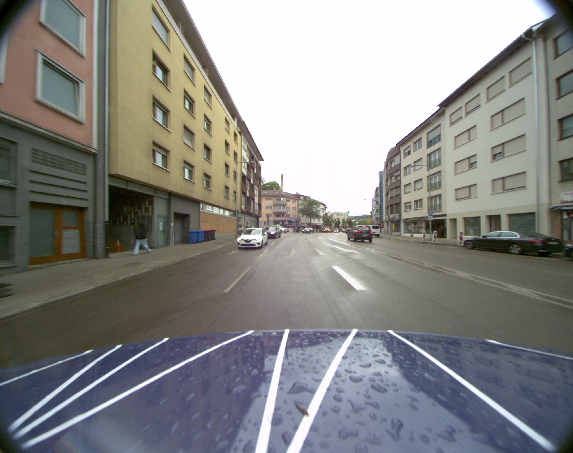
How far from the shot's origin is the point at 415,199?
3012 centimetres

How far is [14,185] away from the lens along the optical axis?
649 cm

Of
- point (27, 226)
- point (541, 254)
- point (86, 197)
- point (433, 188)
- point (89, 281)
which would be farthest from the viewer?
point (433, 188)

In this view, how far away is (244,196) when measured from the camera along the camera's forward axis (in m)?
32.3

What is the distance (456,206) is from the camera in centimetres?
2247

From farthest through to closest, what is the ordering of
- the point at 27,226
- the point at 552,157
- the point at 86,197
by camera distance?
the point at 552,157, the point at 86,197, the point at 27,226

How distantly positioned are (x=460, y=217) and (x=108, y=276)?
29326mm

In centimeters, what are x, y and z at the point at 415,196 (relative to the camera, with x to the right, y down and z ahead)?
(1912, -479, 3012)

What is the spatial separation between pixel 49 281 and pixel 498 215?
2889 cm

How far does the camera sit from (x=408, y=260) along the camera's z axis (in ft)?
31.6

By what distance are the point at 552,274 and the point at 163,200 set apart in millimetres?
19509

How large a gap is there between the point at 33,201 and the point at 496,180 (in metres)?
30.1

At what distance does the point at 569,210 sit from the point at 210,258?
23.0 metres

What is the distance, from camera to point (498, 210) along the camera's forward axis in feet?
58.8

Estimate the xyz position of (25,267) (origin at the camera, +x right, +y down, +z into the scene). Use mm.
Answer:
(-8838, 1318, 6787)

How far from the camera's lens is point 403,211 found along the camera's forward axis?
33296 mm

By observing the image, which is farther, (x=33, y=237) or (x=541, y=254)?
(x=541, y=254)

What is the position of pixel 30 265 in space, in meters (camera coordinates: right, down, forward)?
(-9.09, 1.29, 7.12)

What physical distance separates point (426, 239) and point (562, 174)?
496 inches

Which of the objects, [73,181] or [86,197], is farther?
[86,197]

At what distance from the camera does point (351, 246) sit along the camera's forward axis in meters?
15.5

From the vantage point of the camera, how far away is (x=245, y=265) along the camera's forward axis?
8.85 meters

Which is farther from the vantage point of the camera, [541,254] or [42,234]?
[541,254]
